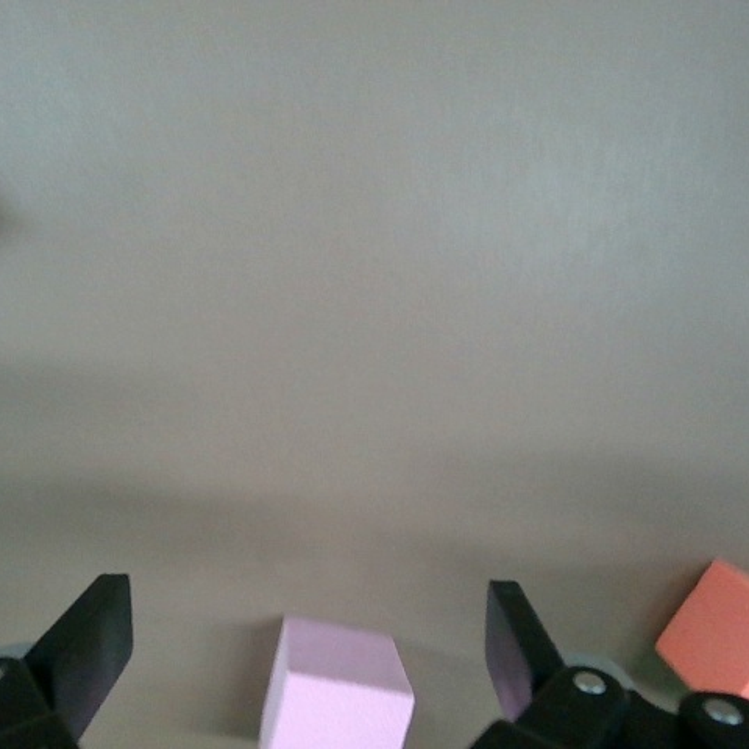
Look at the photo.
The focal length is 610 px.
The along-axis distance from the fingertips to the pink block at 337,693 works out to 8.8 centimetres.
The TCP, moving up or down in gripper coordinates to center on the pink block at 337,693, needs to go 8.0 centimetres down.
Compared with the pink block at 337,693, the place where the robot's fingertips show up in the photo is higher.
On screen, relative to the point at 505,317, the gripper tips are lower.
